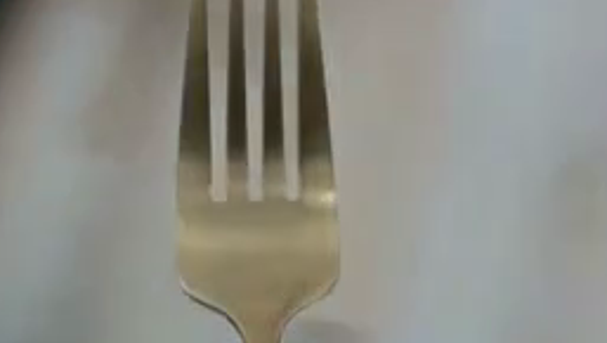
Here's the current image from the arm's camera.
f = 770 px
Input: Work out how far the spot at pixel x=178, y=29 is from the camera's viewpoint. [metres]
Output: Approximately 0.335 metres.
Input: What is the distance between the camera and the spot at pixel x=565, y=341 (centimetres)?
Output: Approximately 23.2 centimetres.
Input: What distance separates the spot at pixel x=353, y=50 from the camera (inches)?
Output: Approximately 11.9 inches.
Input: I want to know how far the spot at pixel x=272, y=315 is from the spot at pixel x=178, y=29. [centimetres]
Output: Approximately 24.9 centimetres.
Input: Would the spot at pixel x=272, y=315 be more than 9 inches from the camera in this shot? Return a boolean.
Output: False
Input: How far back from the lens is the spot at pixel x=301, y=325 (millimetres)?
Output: Approximately 258 millimetres.
